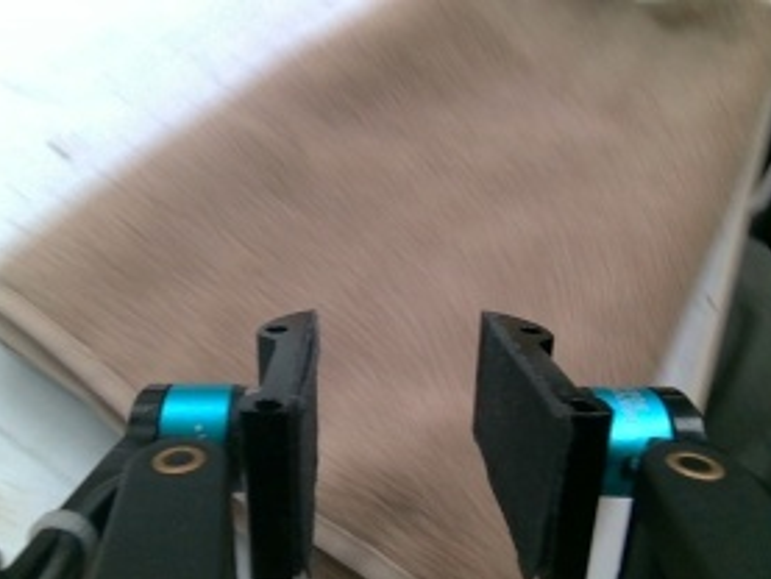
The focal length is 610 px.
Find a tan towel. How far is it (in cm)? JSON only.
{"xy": [485, 157], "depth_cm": 27.0}
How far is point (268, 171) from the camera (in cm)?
23.9
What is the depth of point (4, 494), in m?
0.169
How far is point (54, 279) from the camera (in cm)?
18.6
